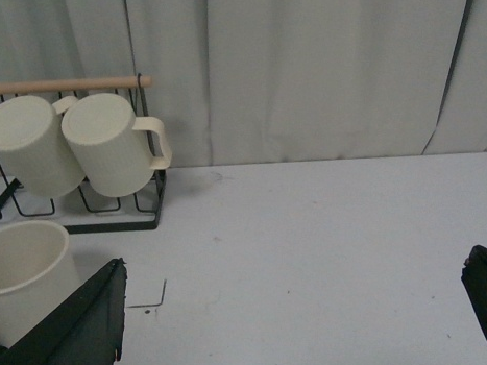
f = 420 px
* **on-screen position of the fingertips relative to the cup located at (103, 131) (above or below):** below
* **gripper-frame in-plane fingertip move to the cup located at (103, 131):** 15.3 centimeters left, 11.0 centimeters down
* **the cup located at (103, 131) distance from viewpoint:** 42.2 centimeters
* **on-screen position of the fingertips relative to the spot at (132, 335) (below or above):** above
